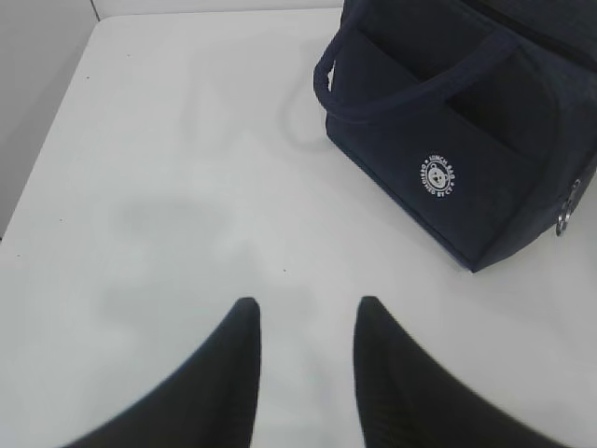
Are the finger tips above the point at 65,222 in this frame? No
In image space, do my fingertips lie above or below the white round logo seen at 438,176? Below
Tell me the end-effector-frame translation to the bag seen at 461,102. Right 4.3 in; up 1.2 in; forward 8.9 in
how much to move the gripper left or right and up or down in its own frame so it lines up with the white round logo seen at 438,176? Right 4.3 in; down 1.3 in
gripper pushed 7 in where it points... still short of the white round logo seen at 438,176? Yes
